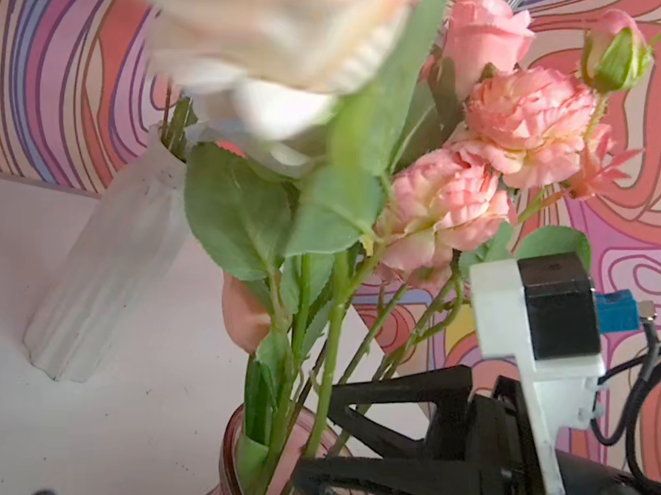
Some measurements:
Prompt: If the camera focused exactly on the pink flower at x=532, y=107, would the vase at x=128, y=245 be blurred because it lies in front of the focus or behind the focus?
Response: behind the focus

Prompt: A robot ignoring depth compares the image sizes of the pink flower at x=532, y=107 and the vase. Would it underestimate or overestimate the true size of the pink flower at x=532, y=107 relative to the vase?
Response: overestimate

Prompt: After a top-bottom mirror of this image, would the pink flower at x=532, y=107 sit in the left or right half?
Response: right

Prompt: With a barrier placed midway between the pink flower at x=532, y=107 and the vase, which side of it in the image, left or right, would the arm reach to grab the vase?
Response: left

Prompt: Is there more horizontal room between the vase and the left edge of the photo than between it and the right edge?
Response: no

